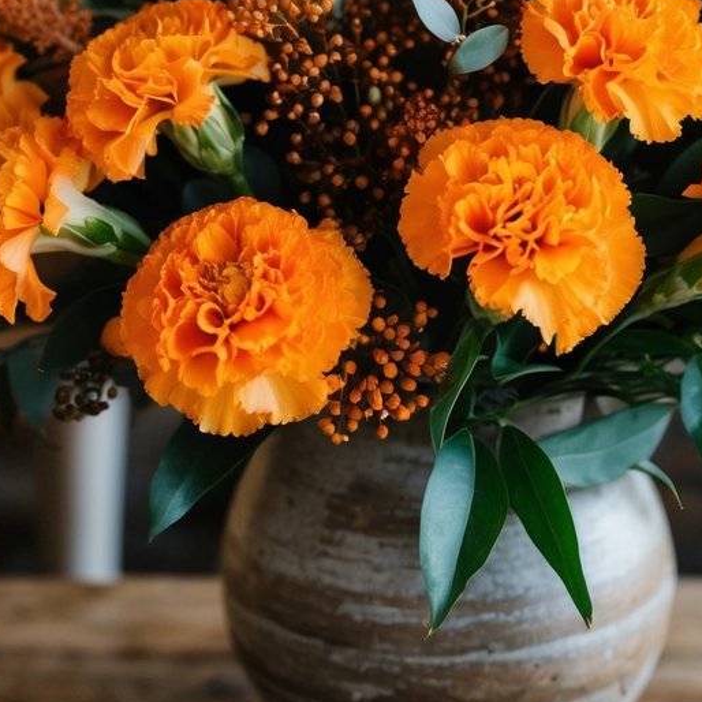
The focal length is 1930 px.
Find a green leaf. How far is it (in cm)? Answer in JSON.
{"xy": [459, 521], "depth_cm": 65.6}
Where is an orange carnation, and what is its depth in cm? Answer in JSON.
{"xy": [243, 316], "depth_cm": 60.5}
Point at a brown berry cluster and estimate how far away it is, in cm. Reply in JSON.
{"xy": [384, 373], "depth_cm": 65.8}
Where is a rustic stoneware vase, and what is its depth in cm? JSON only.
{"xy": [452, 676], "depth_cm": 71.7}
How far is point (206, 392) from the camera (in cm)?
60.9
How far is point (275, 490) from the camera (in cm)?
75.8
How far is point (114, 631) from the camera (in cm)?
97.7
